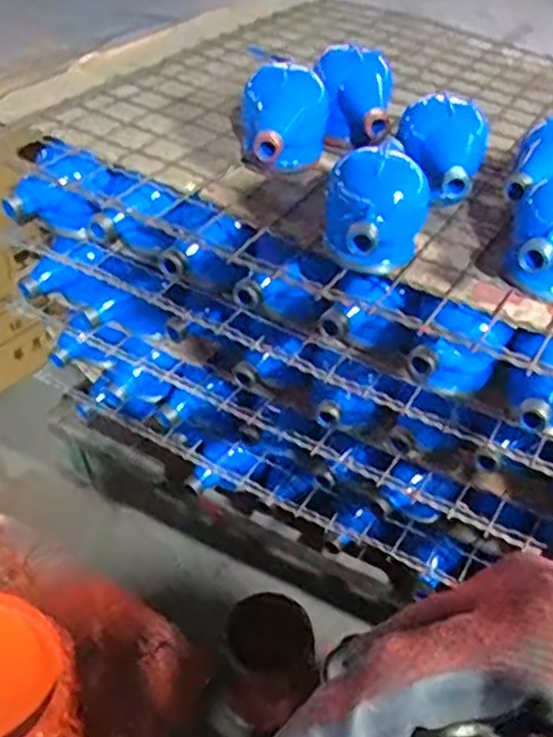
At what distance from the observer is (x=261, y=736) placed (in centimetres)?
76.7

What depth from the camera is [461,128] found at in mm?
673

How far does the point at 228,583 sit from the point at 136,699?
31.5 cm

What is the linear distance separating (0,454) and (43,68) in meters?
0.536

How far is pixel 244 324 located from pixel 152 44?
0.466 m

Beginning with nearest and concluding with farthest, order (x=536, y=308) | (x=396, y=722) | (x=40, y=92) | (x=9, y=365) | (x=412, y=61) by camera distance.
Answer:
(x=396, y=722), (x=536, y=308), (x=40, y=92), (x=412, y=61), (x=9, y=365)

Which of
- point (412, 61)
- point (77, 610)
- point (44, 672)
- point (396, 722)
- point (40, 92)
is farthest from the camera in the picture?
point (412, 61)

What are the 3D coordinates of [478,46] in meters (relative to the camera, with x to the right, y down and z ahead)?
(0.291, -0.464, 1.065)

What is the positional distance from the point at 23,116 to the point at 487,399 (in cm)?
54.4

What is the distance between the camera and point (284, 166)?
2.419 ft

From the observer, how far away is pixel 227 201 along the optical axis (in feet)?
2.287

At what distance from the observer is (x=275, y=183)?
720 millimetres

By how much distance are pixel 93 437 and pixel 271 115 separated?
0.468 m

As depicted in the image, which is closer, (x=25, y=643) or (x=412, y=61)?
(x=25, y=643)

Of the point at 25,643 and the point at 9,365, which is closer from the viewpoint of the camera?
the point at 25,643

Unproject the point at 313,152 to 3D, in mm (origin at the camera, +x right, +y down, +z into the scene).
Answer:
(38, -219, 755)

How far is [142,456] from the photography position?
3.074 ft

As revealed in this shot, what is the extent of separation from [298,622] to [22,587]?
273 mm

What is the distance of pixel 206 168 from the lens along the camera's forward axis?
2.399ft

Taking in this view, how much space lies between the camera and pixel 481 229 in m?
0.701

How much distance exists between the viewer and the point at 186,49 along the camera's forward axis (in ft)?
3.118

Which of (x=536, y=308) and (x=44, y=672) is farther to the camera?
(x=536, y=308)

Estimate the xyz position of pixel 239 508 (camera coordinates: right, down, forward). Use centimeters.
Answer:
(-4.4, 16.6, 87.3)
